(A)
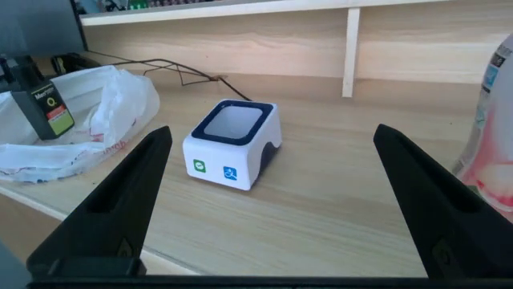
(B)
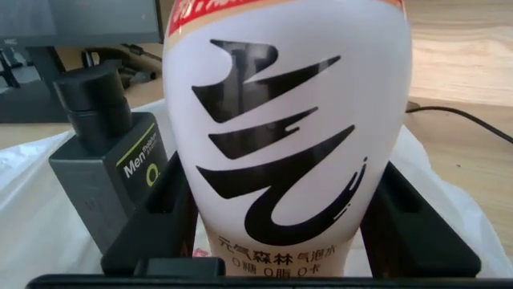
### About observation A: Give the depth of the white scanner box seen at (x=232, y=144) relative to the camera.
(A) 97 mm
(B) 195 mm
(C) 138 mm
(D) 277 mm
D

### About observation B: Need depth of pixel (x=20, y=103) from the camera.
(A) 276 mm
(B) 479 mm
B

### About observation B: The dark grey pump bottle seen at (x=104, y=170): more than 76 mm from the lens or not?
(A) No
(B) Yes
B

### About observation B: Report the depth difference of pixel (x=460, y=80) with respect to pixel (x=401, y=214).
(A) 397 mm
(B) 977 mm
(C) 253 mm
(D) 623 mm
C

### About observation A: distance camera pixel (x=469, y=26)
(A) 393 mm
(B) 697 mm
A

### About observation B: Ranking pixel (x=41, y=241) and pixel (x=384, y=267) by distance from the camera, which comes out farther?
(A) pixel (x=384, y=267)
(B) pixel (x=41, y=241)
B

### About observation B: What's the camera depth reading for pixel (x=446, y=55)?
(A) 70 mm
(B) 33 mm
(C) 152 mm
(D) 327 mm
D

